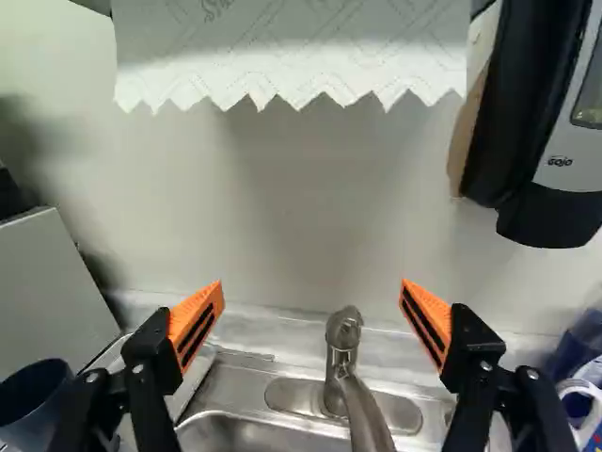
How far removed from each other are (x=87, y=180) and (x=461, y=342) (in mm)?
598

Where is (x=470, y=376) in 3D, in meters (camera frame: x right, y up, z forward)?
(0.073, -0.064, 0.100)

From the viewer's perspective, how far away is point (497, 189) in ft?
0.78

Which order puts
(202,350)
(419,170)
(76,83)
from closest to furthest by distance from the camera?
(419,170) → (76,83) → (202,350)

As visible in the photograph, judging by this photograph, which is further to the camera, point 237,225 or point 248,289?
point 248,289

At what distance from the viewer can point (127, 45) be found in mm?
136

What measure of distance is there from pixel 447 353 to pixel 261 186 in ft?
1.02

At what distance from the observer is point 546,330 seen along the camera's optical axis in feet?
1.23

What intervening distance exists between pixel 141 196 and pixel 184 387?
1.160 feet

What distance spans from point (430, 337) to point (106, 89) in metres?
0.51

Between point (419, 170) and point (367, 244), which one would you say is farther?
point (367, 244)

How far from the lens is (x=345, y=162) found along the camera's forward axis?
31.5cm

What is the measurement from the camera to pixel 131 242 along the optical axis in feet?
1.51

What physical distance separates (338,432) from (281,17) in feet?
1.59

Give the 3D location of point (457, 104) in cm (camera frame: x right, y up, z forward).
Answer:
(17.5, 15.4, 26.3)

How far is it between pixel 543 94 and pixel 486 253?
0.736ft

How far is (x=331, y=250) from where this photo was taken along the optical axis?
0.38 m

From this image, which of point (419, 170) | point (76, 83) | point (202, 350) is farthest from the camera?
point (202, 350)

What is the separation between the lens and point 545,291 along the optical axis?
0.34 m

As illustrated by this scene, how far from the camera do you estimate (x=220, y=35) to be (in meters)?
0.13

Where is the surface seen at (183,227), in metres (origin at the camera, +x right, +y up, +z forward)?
(-0.234, 0.014, 0.419)

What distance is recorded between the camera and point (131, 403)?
0.09m
